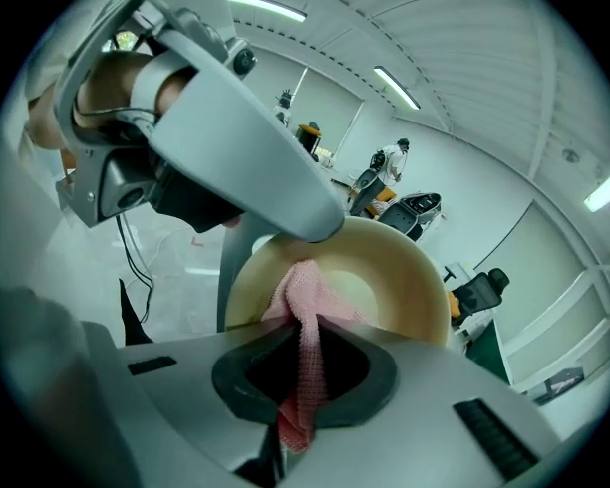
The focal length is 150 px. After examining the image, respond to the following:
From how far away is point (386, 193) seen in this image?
319.7cm

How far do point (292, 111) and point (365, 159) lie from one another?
2499 mm

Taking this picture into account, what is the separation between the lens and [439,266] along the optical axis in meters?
2.029

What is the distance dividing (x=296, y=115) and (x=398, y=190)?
3.128 meters

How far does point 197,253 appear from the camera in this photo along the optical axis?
1.148 meters

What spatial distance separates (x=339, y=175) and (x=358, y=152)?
0.900m

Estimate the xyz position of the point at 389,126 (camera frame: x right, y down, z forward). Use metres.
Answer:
(2.450, -3.443, 3.368)

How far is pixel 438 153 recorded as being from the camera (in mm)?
2345

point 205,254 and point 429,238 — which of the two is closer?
point 205,254

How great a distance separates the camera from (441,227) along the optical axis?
7.800 feet

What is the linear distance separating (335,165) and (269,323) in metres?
4.766

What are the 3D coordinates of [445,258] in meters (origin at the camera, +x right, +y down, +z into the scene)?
(2.725, 0.294, 2.278)

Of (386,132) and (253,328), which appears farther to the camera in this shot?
(386,132)

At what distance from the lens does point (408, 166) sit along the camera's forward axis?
299.3 cm

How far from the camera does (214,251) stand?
4.062ft

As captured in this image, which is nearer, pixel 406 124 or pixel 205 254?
pixel 205 254

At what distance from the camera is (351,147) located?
12.406 ft

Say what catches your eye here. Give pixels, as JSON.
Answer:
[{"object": "pink cloth", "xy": [302, 295]}]
